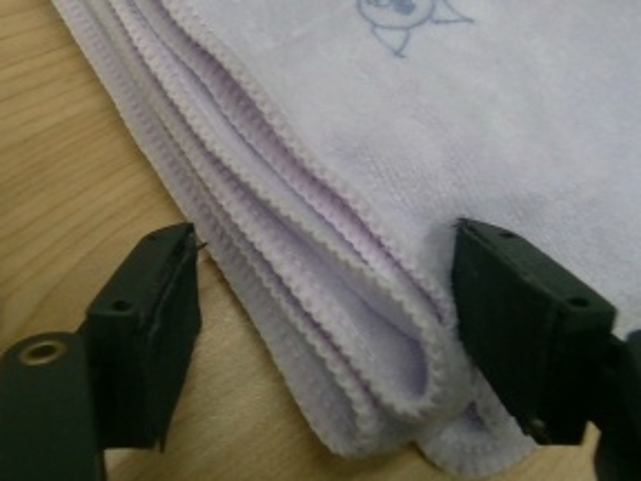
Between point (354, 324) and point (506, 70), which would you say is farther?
point (506, 70)

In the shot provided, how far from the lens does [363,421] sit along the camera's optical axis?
0.081 meters

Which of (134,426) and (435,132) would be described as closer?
(134,426)

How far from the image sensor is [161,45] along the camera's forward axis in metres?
0.096

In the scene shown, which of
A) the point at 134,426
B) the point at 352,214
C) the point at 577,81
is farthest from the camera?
the point at 577,81

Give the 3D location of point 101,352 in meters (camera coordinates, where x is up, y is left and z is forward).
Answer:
(-0.015, 0.030, 0.063)

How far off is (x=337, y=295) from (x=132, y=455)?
5.2cm

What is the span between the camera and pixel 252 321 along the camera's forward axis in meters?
0.107

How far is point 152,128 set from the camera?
0.379ft

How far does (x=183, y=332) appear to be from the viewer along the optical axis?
0.268ft

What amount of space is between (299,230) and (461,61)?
53 mm

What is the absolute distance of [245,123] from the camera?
0.090 meters

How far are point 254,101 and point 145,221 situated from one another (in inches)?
1.74

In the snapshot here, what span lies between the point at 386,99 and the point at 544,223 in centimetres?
3.8

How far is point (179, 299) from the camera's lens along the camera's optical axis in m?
0.078

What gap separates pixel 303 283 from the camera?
85 mm

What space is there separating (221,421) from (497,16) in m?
0.107

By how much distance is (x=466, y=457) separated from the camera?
0.318 feet

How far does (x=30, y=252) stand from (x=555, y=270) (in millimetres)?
105

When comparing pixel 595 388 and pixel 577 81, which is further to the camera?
pixel 577 81

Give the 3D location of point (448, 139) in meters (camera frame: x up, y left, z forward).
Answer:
(0.021, -0.026, 0.100)

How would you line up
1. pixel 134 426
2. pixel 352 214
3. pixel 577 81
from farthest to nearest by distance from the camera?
pixel 577 81 > pixel 352 214 > pixel 134 426

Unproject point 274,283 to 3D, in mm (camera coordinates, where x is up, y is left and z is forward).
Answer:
(-8, 9, 89)
